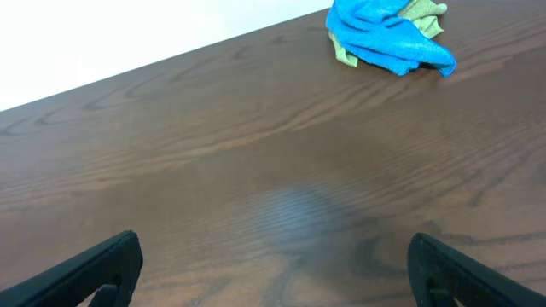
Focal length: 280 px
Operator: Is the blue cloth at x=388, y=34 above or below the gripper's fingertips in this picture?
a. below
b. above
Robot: b. above
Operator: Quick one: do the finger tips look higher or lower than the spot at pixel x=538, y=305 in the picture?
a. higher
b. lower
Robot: a. higher
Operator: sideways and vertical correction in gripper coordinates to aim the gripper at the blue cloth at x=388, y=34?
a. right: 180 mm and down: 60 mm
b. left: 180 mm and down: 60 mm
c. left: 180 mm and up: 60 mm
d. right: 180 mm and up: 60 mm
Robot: d. right: 180 mm and up: 60 mm
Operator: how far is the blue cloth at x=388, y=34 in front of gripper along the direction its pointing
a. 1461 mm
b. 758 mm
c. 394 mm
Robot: c. 394 mm
